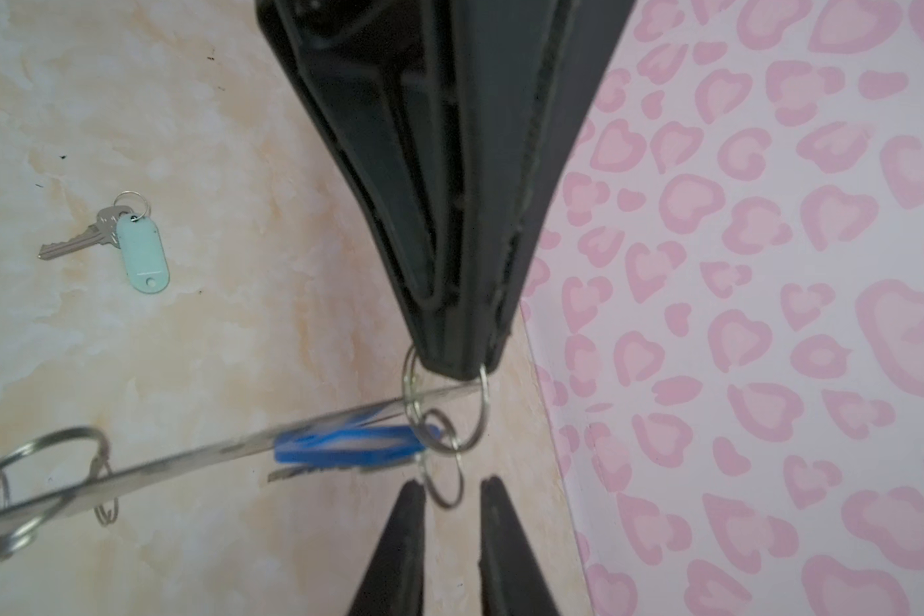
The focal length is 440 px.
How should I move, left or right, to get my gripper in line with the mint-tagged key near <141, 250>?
left
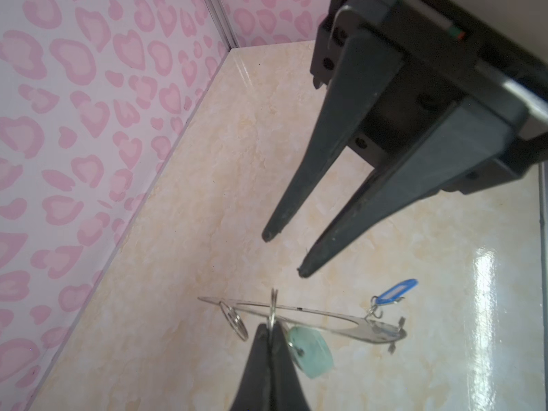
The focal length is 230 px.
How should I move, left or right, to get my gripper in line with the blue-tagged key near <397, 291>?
right
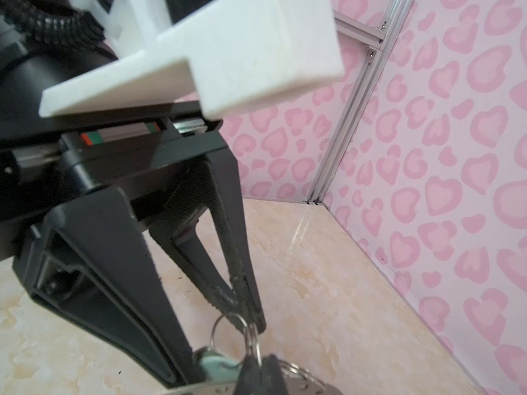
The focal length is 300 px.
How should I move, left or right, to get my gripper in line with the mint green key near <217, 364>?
left
